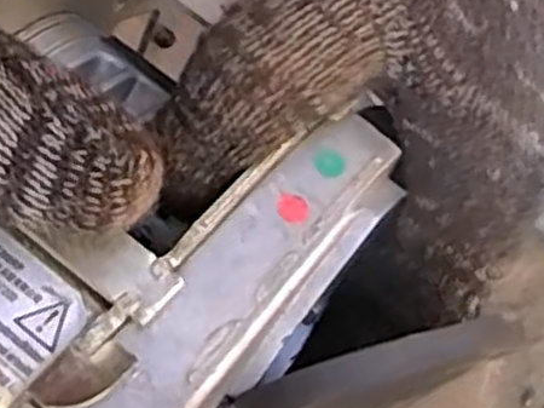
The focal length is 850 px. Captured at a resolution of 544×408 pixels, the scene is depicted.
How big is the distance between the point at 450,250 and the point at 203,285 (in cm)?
5.8

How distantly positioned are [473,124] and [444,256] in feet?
0.095

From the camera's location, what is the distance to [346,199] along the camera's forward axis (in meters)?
0.157

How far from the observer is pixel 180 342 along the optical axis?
14.1 cm

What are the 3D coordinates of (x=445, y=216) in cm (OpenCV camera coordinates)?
(3.6, 0.2, 17.5)

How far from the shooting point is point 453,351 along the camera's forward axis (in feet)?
0.483

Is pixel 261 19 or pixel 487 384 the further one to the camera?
pixel 487 384

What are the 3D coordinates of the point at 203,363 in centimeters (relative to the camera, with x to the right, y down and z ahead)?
(-1.0, 2.5, 13.9)

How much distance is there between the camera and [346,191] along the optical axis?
0.519ft

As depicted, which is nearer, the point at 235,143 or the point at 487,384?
the point at 235,143

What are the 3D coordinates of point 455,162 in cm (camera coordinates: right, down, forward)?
(3.7, -0.8, 17.1)

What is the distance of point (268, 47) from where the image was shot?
0.146 metres

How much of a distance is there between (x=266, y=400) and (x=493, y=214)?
0.197 feet

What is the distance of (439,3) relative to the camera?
16.2 cm

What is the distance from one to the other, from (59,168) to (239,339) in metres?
0.040

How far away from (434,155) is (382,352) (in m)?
0.044

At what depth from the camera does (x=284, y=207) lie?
0.154m

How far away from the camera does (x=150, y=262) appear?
0.470 ft

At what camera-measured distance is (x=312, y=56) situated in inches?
5.85

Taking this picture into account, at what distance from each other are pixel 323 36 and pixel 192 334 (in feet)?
0.182
